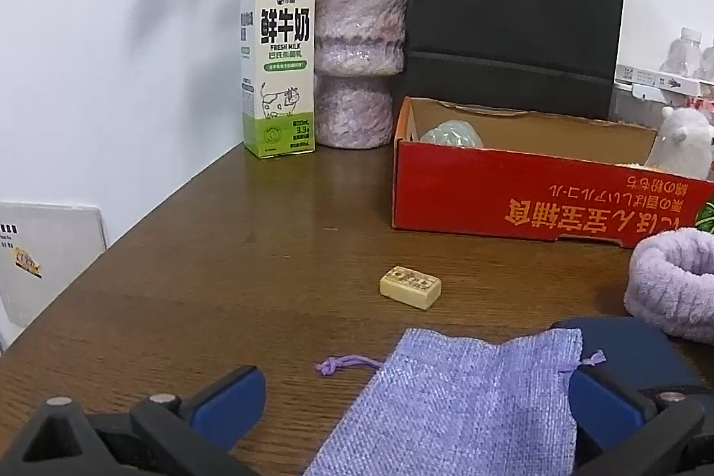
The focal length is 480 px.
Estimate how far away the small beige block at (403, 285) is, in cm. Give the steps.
Physical size ≈ 3.6 cm
Endpoints: (380, 278), (439, 297)
Size in the image = sqrt((439 - 380)^2 + (297 - 278)^2) = 62 px
Depth = focal length * physical size / size in the image = 480 * 3.6 / 62 = 27.9 cm
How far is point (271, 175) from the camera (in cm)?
47.0
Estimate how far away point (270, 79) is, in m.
0.485
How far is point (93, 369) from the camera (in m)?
0.197
